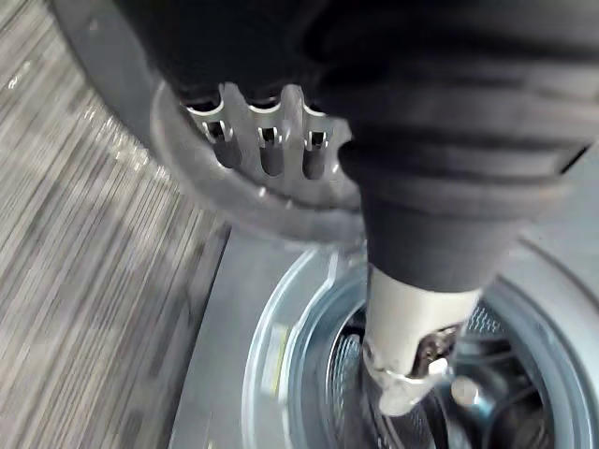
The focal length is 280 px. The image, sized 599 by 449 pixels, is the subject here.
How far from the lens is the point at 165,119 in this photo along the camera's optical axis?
0.193m

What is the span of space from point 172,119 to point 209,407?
1.596 feet

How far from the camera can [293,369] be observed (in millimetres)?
430

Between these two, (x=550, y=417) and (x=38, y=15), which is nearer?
(x=550, y=417)

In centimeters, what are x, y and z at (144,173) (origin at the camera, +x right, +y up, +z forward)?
(-30.4, 11.4, 53.4)

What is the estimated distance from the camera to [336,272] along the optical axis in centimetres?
44.0

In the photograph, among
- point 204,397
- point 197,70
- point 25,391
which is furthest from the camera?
point 204,397

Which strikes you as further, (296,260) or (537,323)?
(296,260)

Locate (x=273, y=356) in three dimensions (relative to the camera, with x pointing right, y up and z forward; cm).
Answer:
(-5.1, -19.6, 45.0)

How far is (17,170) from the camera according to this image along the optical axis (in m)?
0.399

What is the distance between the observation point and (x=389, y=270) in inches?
2.74

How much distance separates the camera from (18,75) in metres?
0.407

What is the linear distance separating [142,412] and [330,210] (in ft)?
1.683

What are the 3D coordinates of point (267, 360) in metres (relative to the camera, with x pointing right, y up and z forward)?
(-0.062, -0.203, 0.454)

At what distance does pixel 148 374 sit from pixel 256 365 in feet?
0.678

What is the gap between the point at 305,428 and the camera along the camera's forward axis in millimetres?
395

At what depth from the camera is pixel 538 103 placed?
41mm

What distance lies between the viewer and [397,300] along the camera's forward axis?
0.074m

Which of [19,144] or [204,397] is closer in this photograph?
[19,144]

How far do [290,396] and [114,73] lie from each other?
427 mm

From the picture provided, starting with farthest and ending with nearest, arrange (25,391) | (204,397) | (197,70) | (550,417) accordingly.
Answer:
1. (204,397)
2. (25,391)
3. (550,417)
4. (197,70)

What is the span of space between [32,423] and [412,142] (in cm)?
59.1

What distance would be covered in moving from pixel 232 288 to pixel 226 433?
24.1cm
